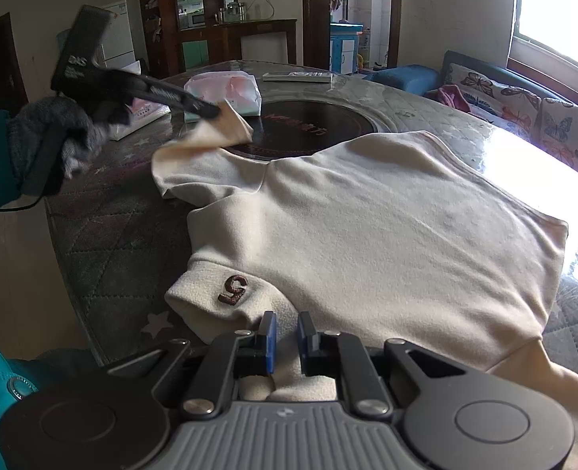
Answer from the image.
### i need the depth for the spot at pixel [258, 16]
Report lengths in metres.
about 2.22 meters

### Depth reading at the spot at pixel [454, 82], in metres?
about 1.39 meters

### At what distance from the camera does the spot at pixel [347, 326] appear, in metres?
about 0.16 meters

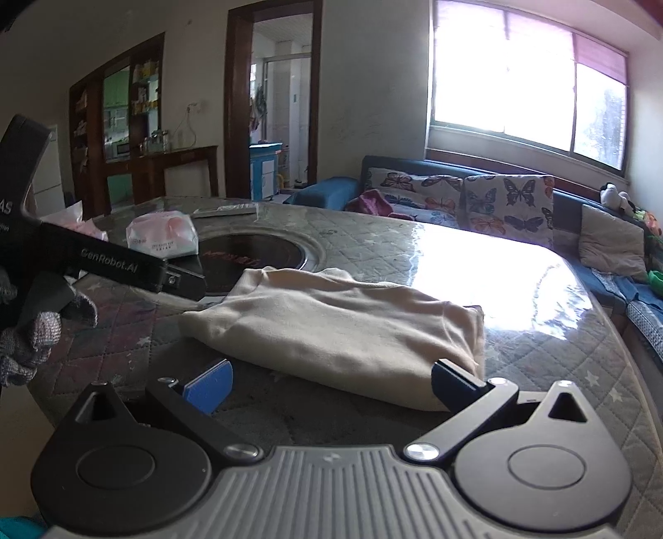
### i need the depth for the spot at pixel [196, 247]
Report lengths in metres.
about 0.47 meters

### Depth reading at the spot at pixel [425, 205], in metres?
about 1.76 meters

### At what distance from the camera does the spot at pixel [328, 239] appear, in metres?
about 0.55 meters

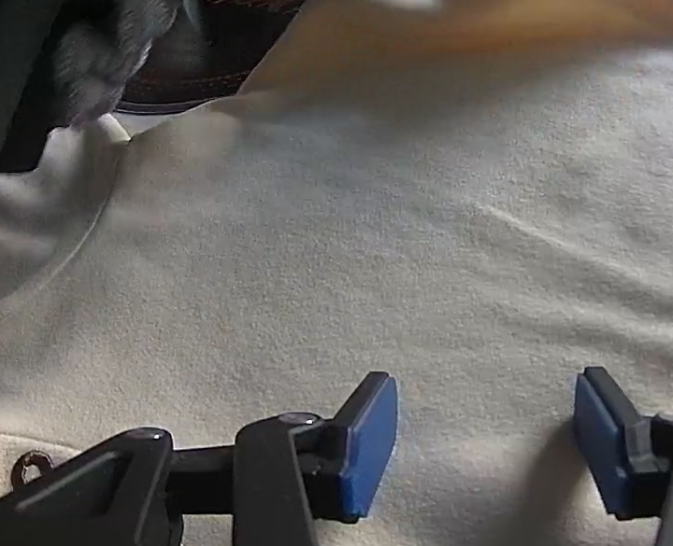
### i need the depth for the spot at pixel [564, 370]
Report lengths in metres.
about 0.17 meters

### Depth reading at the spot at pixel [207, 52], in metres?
about 0.37 meters

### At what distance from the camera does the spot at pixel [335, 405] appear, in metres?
about 0.18 meters

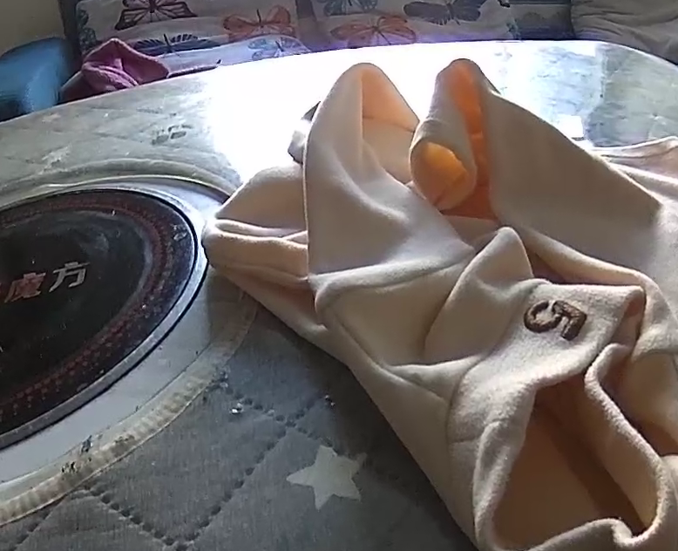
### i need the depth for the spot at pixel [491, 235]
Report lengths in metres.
about 0.25 meters

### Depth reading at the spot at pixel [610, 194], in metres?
about 0.27 meters

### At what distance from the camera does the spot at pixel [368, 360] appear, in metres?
about 0.20 meters

